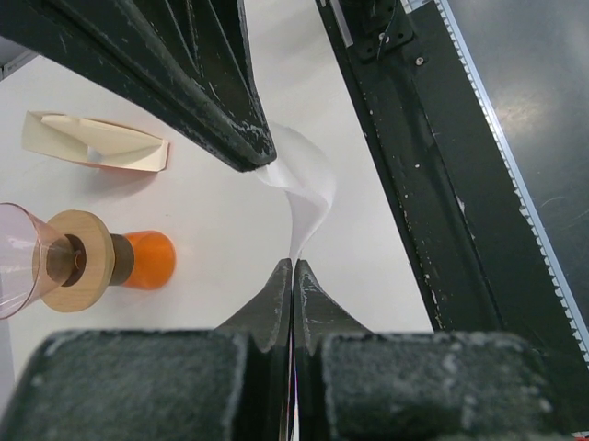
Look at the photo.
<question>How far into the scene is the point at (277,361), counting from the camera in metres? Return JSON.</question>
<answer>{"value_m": 0.05}</answer>
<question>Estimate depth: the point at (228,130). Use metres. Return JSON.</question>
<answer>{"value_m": 0.11}</answer>
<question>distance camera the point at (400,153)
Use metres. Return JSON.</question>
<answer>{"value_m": 0.43}</answer>
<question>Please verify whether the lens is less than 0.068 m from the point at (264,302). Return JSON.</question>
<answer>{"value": false}</answer>
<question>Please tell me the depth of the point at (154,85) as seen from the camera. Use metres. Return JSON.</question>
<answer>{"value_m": 0.10}</answer>
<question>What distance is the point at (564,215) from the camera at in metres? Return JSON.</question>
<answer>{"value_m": 0.37}</answer>
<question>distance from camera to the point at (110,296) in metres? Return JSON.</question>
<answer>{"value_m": 0.57}</answer>
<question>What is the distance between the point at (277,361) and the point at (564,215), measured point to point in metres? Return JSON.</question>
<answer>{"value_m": 0.43}</answer>
